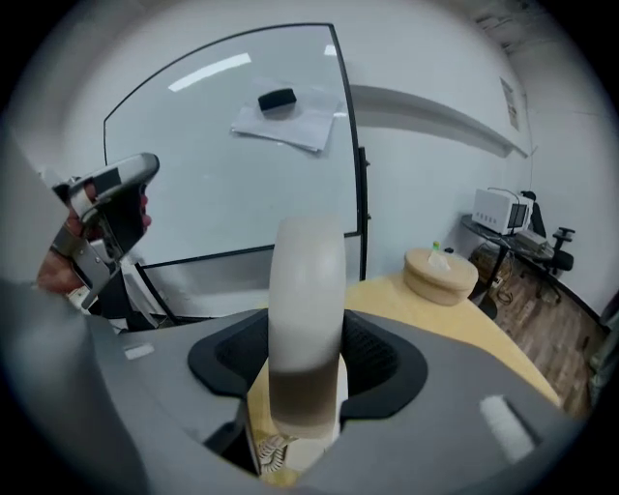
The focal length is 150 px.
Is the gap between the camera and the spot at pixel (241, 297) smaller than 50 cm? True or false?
false
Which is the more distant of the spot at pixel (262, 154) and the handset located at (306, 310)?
The spot at pixel (262, 154) is deeper.
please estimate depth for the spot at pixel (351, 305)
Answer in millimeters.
It's 388 mm away.
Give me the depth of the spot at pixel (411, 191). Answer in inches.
About 32.1 in from the camera.
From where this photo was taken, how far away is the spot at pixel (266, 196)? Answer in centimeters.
Approximately 47.7 cm.
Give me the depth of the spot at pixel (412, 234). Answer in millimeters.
Close to 934 mm.
